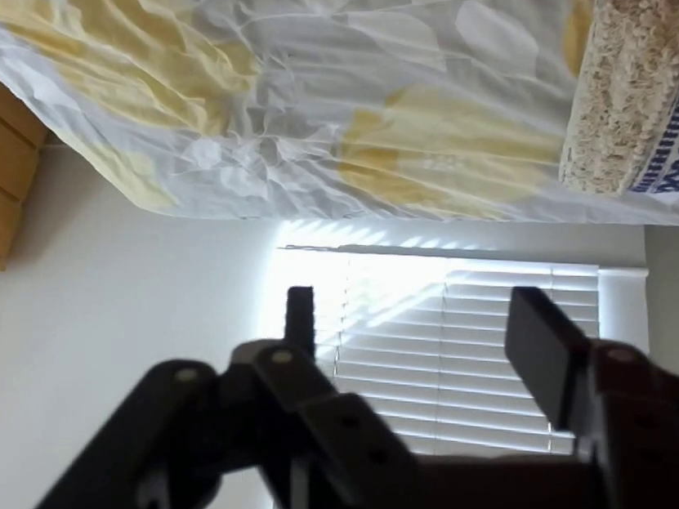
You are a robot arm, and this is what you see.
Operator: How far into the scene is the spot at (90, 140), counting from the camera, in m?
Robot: The spot at (90, 140) sits about 1.27 m away.
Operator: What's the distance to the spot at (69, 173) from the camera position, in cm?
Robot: I'd say 217 cm.
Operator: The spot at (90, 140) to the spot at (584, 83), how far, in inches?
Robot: 38 in
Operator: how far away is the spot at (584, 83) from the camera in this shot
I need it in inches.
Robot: Roughly 34 in from the viewpoint.
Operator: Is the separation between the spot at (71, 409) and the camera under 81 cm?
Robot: no
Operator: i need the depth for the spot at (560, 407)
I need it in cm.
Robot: About 14 cm from the camera.
